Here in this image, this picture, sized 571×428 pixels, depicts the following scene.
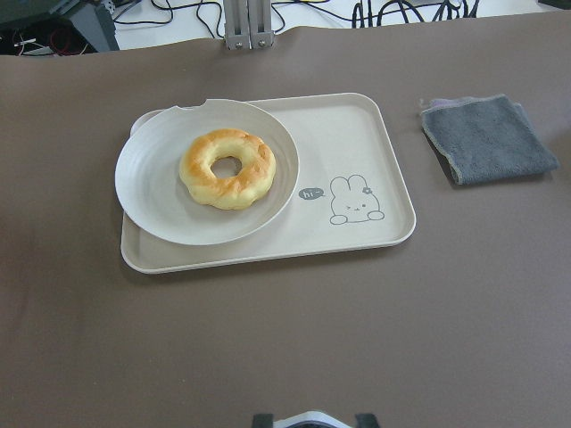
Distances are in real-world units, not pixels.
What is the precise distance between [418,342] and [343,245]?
117 mm

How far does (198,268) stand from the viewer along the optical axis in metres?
0.419

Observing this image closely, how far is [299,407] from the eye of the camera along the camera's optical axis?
0.353 m

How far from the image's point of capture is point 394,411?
0.352m

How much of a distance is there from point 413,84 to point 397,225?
0.226m

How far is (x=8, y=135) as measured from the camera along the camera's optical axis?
0.509 meters

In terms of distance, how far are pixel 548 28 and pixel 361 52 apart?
0.295 meters

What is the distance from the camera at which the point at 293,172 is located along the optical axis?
17.91 inches

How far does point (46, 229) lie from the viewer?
44.2 cm

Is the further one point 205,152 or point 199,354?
point 205,152

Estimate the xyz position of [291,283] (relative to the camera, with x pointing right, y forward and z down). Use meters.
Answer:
(0.005, 0.411, 0.067)

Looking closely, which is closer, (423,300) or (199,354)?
(199,354)

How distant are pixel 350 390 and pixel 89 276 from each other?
0.896 ft

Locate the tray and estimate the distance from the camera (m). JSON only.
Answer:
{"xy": [357, 144], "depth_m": 0.502}

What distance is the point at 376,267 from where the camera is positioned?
420mm

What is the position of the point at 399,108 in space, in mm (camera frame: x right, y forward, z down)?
(146, 535, -139)

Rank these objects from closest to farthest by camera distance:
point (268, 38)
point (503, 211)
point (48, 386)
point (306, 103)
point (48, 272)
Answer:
1. point (48, 386)
2. point (48, 272)
3. point (503, 211)
4. point (306, 103)
5. point (268, 38)

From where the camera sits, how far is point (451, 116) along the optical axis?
0.515 metres
